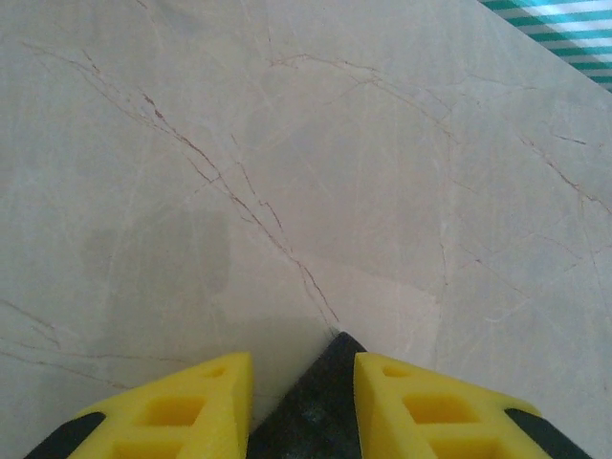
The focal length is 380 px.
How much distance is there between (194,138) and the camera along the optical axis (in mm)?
93

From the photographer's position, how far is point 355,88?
0.11 metres

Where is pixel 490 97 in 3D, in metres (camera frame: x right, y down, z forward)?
(0.064, -0.045, 0.125)

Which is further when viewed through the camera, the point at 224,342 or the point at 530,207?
the point at 530,207

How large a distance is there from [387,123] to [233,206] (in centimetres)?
5.2

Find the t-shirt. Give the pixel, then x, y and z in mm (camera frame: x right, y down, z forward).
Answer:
(320,411), at (5, 46, 96)

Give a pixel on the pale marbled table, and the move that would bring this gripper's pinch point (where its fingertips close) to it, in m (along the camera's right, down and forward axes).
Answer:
[288, 144], offset (-0.004, -0.058, 0.008)

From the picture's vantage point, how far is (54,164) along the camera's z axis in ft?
0.27

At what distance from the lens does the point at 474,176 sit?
0.397ft

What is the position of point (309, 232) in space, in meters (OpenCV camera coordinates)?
(0.002, 0.001, 0.102)

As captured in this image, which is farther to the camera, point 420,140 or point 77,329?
point 420,140

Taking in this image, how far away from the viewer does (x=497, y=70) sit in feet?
0.42

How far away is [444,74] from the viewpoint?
119mm

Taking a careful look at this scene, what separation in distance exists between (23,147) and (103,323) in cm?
4.3

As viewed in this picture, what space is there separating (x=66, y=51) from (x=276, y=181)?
5.7 centimetres

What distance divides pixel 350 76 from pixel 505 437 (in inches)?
3.69

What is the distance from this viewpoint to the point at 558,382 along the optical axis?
0.13 metres

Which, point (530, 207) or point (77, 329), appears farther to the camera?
point (530, 207)

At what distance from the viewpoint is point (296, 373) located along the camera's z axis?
0.10 meters
